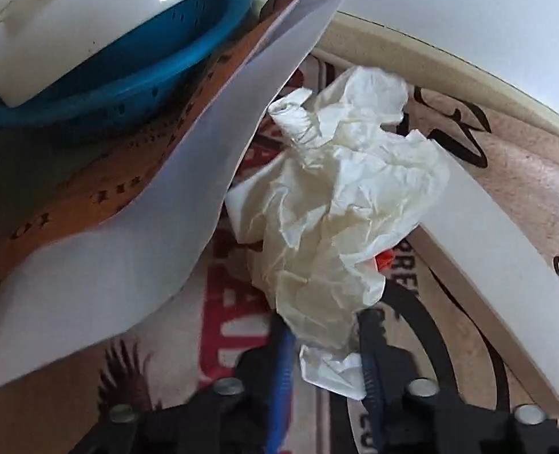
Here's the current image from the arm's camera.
* **greater camera distance (point (134, 435), point (142, 103)):** Point (142, 103).
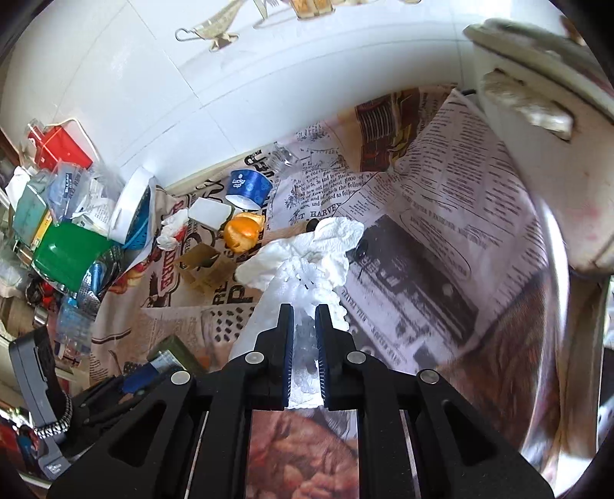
* **greater camera distance (point (398, 235), point (238, 299)):** Point (238, 299).
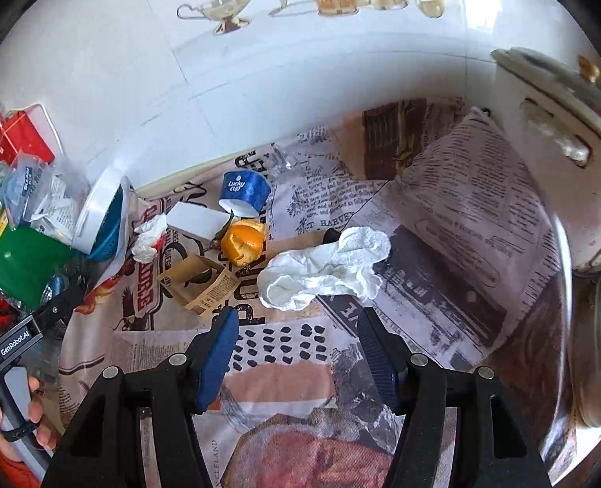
* **greater camera distance (point (368, 115), point (349, 67)):** Point (368, 115).
